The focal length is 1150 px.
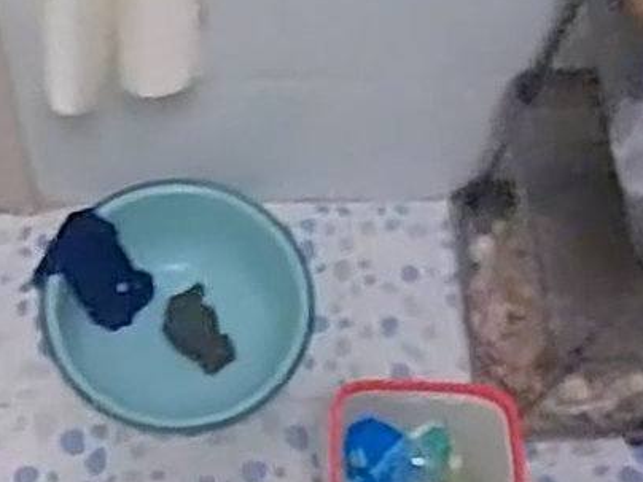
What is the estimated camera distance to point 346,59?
1536 millimetres

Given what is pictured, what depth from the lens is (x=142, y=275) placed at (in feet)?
5.13

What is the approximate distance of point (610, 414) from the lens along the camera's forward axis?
5.123 feet

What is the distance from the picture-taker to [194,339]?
1.57 m

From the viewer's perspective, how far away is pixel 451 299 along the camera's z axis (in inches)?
65.53

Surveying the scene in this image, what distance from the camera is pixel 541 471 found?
1.55m

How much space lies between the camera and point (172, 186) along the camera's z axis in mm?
1556

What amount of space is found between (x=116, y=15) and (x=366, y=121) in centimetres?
52.9

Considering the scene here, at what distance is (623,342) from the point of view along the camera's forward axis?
134.9 cm

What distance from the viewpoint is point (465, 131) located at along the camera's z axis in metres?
1.54

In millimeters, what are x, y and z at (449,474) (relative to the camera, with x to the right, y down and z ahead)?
(150, 280, 1395)

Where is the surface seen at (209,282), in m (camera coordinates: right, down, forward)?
(-0.154, 0.056, 1.561)

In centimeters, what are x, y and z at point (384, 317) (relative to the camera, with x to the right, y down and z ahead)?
(8.5, 10.8, 163.8)

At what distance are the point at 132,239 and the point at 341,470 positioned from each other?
1.459 ft
